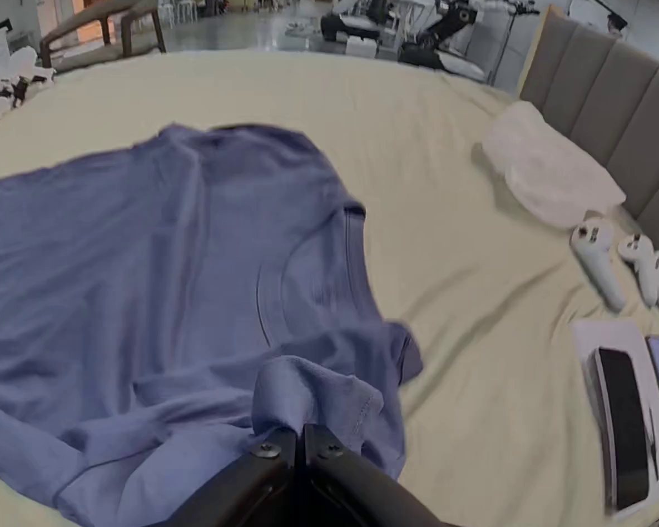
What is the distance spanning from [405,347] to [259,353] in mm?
103

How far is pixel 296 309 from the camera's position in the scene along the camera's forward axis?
0.228 m

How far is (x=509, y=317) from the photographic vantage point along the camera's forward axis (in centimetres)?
26.2

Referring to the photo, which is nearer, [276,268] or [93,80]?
[276,268]

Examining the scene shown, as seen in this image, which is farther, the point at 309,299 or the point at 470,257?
the point at 470,257

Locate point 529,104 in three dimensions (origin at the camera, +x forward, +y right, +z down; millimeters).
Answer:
(438, 346, -280)

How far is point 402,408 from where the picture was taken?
19.6 centimetres

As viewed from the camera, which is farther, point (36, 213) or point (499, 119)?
point (499, 119)

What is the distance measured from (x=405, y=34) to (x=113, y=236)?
165.25 inches

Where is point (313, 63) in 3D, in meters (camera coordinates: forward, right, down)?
(0.731, -0.033, -0.527)

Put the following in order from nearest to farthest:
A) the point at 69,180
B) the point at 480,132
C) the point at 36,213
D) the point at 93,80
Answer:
the point at 36,213 < the point at 69,180 < the point at 480,132 < the point at 93,80

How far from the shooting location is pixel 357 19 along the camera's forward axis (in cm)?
307.0

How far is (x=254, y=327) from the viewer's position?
0.215 m

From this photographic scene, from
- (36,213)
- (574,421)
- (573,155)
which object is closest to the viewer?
(574,421)

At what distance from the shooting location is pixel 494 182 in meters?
0.424

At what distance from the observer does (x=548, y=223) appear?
381 millimetres

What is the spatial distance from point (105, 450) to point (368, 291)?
0.222 m

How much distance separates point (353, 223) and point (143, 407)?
0.233m

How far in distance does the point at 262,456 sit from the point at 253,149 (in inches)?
13.71

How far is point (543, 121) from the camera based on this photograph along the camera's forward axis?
1.465 ft

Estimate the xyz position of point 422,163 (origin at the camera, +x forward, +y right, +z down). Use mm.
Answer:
(418, 130, -140)

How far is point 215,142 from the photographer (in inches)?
14.20

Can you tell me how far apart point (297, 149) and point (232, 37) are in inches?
170.14
